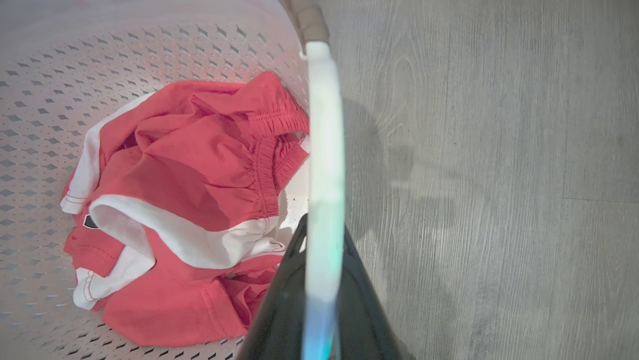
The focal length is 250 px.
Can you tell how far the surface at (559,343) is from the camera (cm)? It's 33.7 centimeters away.
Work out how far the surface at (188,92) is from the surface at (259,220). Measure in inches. The distance is about 4.3 inches.
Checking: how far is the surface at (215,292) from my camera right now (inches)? The surface at (215,292) sits about 6.5 inches away.
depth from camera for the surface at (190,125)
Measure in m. The camera is 0.167 meters from the surface at (190,125).
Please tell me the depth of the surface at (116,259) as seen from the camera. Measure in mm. It's 173 millimeters away.
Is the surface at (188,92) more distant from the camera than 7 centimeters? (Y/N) Y.
